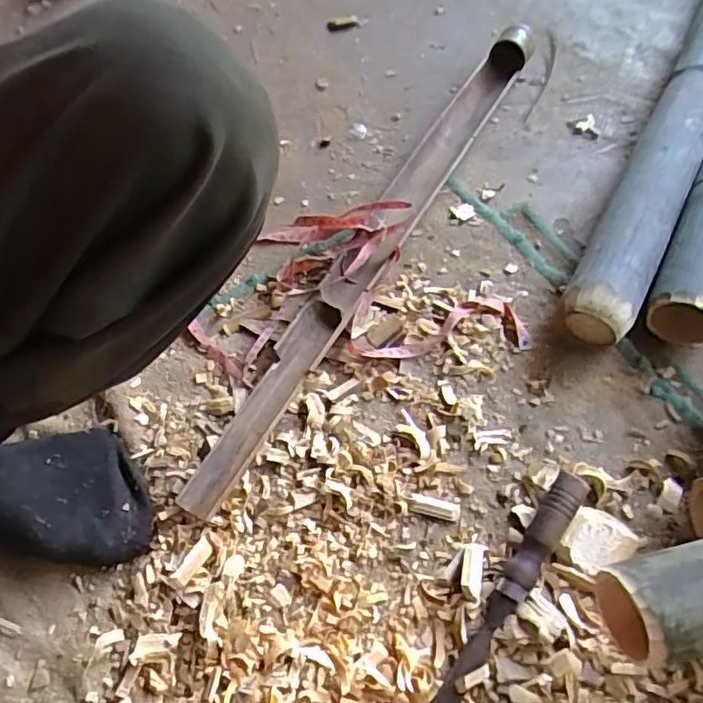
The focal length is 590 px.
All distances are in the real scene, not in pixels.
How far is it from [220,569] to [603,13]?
85.2 centimetres

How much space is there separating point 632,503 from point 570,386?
0.110 meters

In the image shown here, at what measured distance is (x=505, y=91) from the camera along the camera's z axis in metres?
0.740

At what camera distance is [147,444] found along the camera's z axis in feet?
1.697

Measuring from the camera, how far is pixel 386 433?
0.525 metres

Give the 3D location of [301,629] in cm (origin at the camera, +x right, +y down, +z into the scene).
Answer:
(-3.9, 21.5, 45.1)

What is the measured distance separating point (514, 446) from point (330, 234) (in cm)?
28.4

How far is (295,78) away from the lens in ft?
2.515

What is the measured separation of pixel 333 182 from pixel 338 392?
0.270m

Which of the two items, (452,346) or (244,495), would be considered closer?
(244,495)

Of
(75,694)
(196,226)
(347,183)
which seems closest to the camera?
(196,226)

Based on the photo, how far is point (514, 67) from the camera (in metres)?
0.742

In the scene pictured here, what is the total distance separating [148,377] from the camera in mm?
555

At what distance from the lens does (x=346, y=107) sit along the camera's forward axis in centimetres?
73.6

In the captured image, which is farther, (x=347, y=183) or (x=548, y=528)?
(x=347, y=183)

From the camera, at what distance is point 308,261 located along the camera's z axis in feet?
2.003

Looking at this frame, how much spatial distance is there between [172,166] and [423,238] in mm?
433

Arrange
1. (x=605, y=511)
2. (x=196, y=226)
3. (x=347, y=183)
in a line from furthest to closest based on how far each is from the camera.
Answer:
(x=347, y=183) > (x=605, y=511) > (x=196, y=226)

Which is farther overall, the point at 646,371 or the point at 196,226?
the point at 646,371

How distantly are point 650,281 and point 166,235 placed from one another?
462mm

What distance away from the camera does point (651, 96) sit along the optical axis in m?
0.722

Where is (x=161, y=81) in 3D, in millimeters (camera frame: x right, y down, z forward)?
(-70, -99, 213)

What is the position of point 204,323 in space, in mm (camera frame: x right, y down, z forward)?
(-148, -28, 585)
